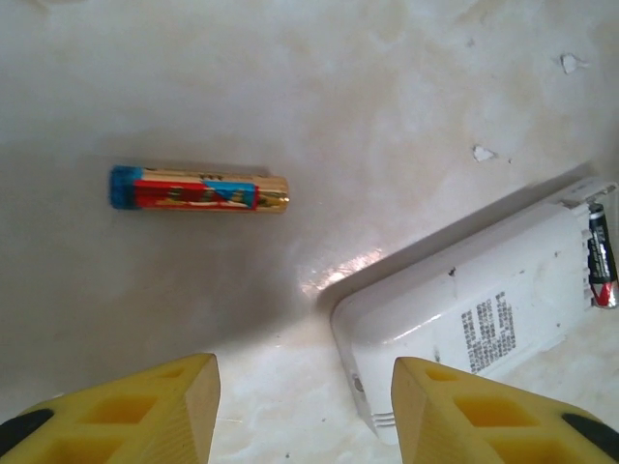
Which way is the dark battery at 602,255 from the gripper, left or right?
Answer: right
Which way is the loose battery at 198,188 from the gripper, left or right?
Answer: left
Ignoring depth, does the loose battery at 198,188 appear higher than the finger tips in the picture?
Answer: yes
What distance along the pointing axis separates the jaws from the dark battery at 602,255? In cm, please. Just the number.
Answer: 5.6
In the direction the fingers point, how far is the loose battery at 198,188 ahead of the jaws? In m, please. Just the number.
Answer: 0.017
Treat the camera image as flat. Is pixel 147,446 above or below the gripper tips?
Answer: below
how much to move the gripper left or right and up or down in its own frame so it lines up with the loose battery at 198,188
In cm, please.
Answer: left: 2.6, up: 4.2
